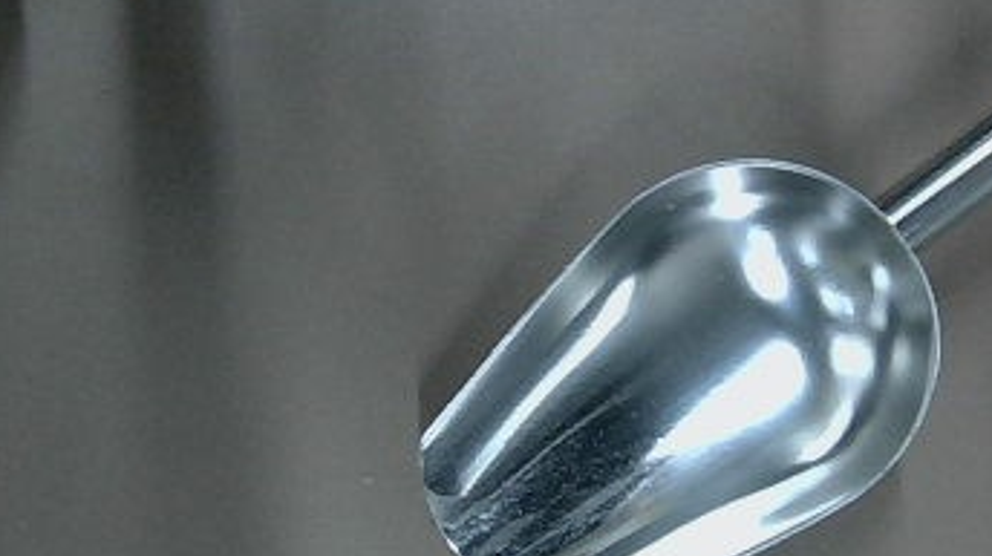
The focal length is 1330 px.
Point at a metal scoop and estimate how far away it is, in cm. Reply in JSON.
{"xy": [719, 378], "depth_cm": 37.3}
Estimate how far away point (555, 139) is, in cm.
39.2
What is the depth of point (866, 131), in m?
0.40
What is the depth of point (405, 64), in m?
0.39
